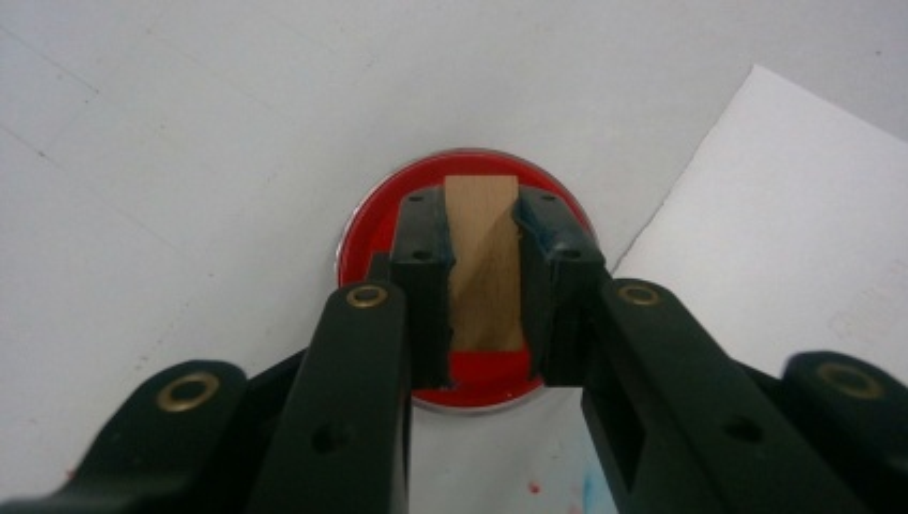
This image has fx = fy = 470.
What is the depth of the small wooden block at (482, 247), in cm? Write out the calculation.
True size ≈ 3.8 cm
Edges: (480, 177), (487, 352)
Size in pixels = √((487 − 480)² + (352 − 177)²) = 175 px
Distance = focal length × true size ÷ size in pixels = 470 × 3.8 ÷ 175 = 10.2 cm
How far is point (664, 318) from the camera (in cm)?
7.2
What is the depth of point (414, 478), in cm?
13.8
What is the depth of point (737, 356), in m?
0.139
